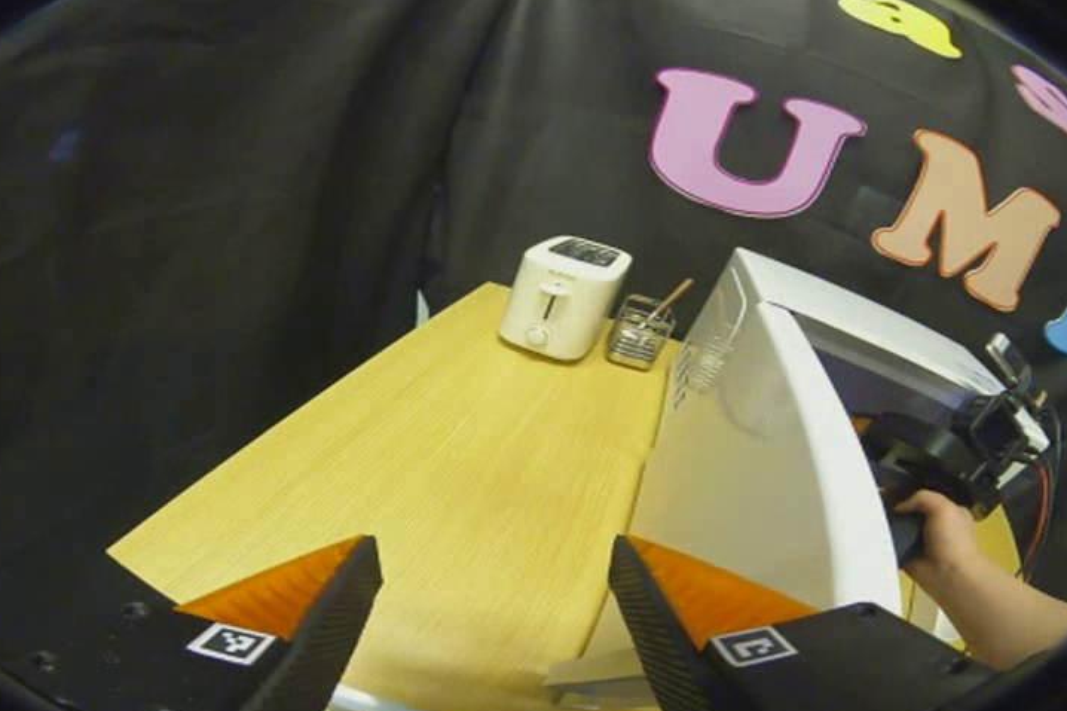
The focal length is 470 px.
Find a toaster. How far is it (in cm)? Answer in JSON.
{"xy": [569, 277], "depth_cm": 55.8}
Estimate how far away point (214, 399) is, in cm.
56.6
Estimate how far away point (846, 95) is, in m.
0.430
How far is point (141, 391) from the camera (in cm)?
45.2
